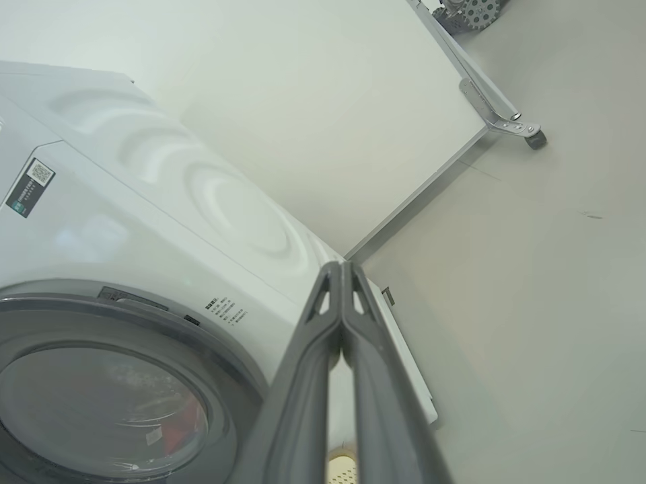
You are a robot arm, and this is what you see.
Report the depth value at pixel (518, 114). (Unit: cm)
about 104.9cm
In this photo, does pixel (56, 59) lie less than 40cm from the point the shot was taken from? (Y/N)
N
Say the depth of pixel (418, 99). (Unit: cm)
about 95.7cm
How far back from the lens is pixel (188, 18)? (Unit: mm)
about 812mm
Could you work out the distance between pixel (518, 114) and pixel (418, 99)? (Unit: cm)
about 35.6cm
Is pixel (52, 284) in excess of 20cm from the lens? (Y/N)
Y
